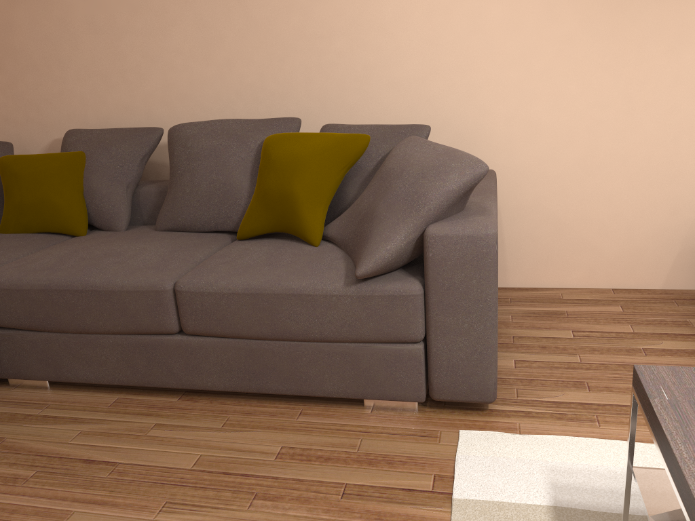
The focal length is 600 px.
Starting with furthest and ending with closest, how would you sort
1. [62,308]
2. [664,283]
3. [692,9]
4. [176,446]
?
[664,283] → [692,9] → [62,308] → [176,446]

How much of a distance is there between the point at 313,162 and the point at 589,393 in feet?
4.99

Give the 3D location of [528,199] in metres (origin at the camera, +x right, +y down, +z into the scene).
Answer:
(1.03, -0.35, 3.44)

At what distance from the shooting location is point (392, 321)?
2.27m

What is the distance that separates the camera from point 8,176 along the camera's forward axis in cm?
339

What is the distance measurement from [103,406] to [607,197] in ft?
9.15

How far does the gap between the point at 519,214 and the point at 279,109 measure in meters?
1.55

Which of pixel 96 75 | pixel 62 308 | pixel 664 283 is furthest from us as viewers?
pixel 96 75

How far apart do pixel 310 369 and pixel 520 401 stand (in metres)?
0.85

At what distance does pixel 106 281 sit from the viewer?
8.29ft

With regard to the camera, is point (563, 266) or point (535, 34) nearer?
point (535, 34)

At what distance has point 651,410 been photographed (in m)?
1.34

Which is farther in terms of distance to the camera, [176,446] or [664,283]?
[664,283]

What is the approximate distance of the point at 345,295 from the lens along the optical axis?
2279 millimetres

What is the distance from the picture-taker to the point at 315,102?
3547 millimetres

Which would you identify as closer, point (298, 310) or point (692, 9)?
point (298, 310)

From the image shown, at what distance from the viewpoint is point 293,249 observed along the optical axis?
266 centimetres

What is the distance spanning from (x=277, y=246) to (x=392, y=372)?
80cm

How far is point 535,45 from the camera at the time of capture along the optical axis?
10.5 feet

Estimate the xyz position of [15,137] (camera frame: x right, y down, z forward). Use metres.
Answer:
(-2.25, -0.83, 4.08)

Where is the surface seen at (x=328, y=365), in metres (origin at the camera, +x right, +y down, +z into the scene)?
(-0.07, 0.42, 2.40)

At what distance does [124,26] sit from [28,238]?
1.42 metres

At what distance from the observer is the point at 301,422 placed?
2.38 meters
